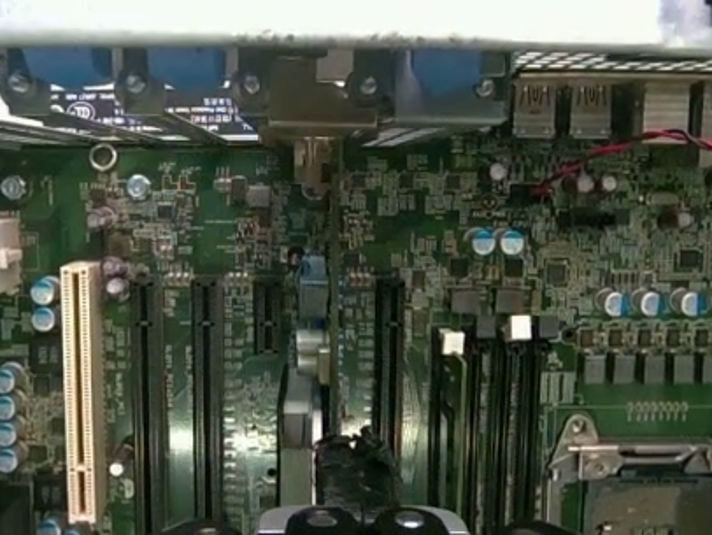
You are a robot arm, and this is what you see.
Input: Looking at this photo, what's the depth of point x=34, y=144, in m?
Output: approximately 0.207 meters
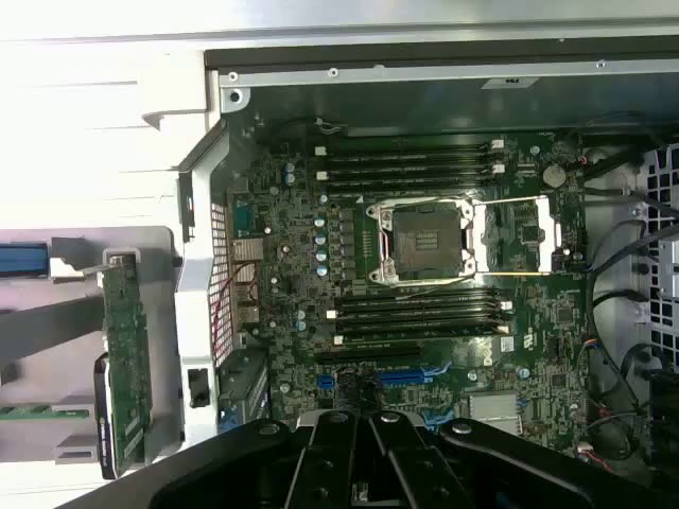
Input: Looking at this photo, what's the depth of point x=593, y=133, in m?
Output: approximately 0.368 meters
